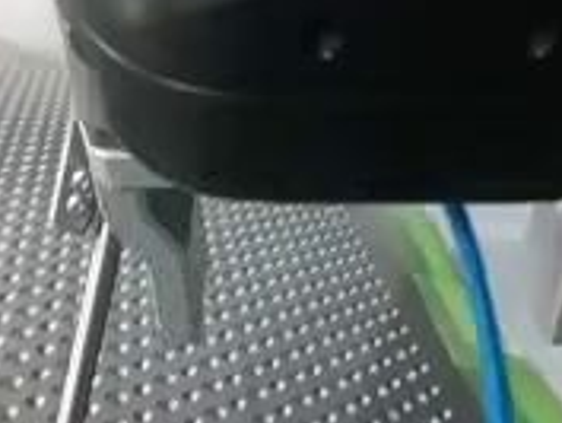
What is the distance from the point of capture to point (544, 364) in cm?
52.1

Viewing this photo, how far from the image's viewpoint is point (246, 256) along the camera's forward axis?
1.809 feet

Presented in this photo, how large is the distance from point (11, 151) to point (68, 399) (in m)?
0.360

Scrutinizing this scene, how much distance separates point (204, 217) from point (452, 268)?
0.165 m

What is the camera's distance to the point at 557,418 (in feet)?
1.511

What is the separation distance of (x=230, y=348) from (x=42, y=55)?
19.41 inches

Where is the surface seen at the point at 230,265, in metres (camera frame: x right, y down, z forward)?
(-0.028, 0.030, 0.531)

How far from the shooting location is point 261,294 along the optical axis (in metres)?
0.506

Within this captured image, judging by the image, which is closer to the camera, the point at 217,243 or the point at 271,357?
the point at 271,357

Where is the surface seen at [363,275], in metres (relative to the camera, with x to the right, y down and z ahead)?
(0.049, 0.038, 0.571)

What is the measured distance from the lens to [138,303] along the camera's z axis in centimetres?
46.2

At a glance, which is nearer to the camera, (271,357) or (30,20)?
(271,357)

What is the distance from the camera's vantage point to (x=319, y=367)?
1.463ft

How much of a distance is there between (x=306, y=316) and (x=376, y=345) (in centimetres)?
3.9

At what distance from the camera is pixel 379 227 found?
660 millimetres

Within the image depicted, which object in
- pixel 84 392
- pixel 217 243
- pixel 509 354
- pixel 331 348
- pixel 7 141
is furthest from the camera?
pixel 7 141

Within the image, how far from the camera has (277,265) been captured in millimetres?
551

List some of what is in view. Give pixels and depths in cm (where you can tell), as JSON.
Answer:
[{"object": "thin upright post", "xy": [77, 392], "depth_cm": 27.7}, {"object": "cable", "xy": [496, 408]}]
